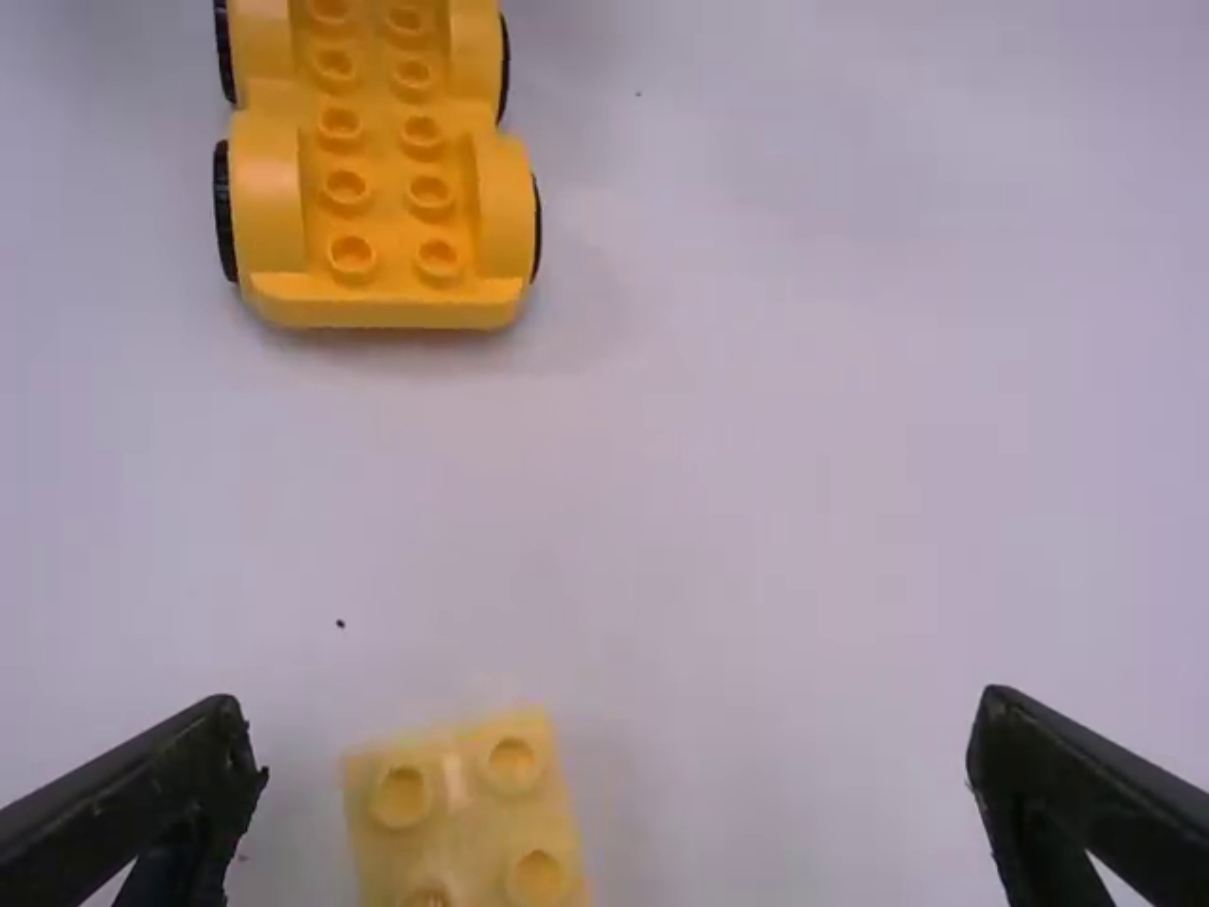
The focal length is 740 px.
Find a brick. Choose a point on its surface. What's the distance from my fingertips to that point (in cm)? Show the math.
Where the fingertips would meet: at (612, 733), depth ≈ 9.5 cm
Brick: at (469, 815), depth ≈ 11.0 cm
Forward = object depth - fingertip depth = 11.0 - 9.5 = 1.5 cm
Right of the fingertips ≈ -2.1 cm
Down from the fingertips ≈ 1.8 cm
Straight-line distance = √(forward² + right² + down²) = √(1.5² + (-2.1)² + 1.8²) = 3.1 cm
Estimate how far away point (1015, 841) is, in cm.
8.5
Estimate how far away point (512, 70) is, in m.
0.20
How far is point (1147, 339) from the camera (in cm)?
24.5
